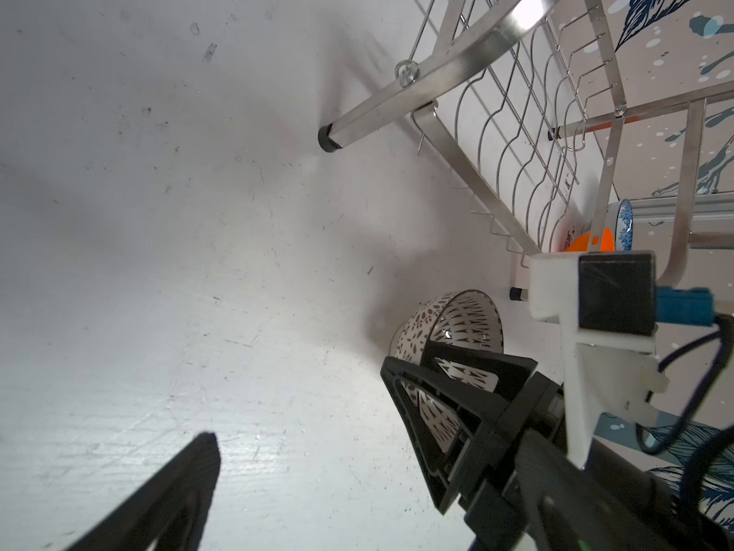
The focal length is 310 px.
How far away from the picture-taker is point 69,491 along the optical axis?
0.139 meters

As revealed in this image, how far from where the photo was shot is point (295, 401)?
209mm

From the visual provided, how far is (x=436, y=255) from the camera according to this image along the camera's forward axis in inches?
11.58

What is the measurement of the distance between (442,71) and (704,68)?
2.050 ft

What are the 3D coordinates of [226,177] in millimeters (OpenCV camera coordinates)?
(-77, -50, 169)

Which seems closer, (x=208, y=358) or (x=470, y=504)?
(x=470, y=504)

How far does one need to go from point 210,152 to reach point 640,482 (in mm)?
254

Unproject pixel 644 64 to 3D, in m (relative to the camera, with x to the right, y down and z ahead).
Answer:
(0.441, -0.314, 0.486)

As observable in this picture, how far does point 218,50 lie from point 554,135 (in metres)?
0.450

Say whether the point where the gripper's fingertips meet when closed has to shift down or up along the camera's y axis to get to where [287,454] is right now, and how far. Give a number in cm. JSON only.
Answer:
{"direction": "down", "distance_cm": 6.2}

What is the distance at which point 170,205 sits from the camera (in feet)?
0.505

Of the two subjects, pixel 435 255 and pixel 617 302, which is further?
pixel 435 255

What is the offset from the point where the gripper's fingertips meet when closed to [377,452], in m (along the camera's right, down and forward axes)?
(0.010, 0.089, 0.168)

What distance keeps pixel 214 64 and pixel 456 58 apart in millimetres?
125

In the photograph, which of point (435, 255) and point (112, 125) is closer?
point (112, 125)

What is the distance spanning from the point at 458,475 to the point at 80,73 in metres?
0.242

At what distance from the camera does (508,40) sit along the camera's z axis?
0.370ft

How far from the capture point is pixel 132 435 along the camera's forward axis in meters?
0.152

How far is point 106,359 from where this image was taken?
0.143m

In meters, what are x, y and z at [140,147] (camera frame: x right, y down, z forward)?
(-0.107, -0.056, 0.144)

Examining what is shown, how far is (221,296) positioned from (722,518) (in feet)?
2.836

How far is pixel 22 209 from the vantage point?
122 millimetres

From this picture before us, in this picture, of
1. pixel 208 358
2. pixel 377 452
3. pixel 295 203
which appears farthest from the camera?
pixel 377 452

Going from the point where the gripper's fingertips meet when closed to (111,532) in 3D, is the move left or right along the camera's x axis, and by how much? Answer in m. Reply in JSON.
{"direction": "left", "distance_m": 0.049}

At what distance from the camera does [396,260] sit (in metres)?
0.259

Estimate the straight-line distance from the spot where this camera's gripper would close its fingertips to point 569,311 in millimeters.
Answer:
103

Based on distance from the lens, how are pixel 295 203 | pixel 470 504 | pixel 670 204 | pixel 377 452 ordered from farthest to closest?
pixel 670 204, pixel 377 452, pixel 295 203, pixel 470 504
